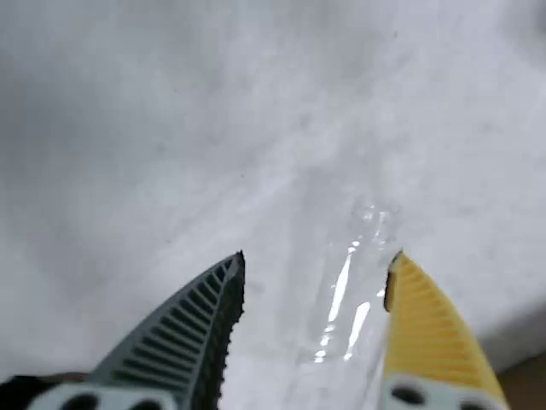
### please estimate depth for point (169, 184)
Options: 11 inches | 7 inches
7 inches

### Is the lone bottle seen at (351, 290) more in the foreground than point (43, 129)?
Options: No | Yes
No

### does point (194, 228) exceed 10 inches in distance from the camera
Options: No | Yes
No

